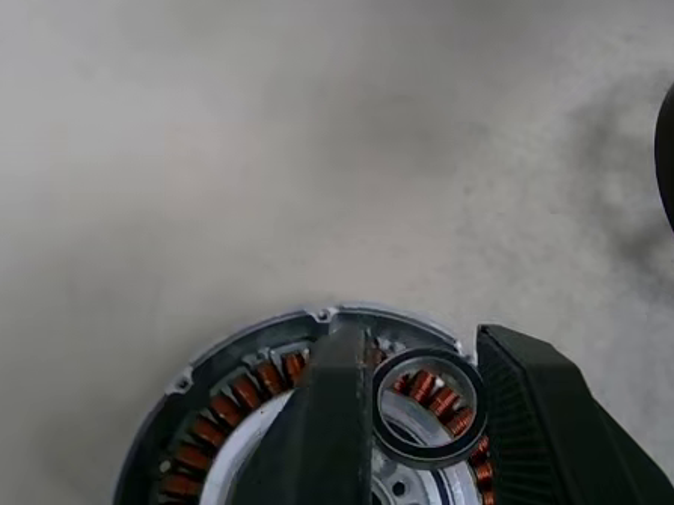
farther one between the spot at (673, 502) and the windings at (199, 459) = The windings at (199, 459).
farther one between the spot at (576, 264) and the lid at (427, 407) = The spot at (576, 264).
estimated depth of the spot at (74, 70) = 0.19 metres.
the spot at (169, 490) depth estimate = 0.12 metres.
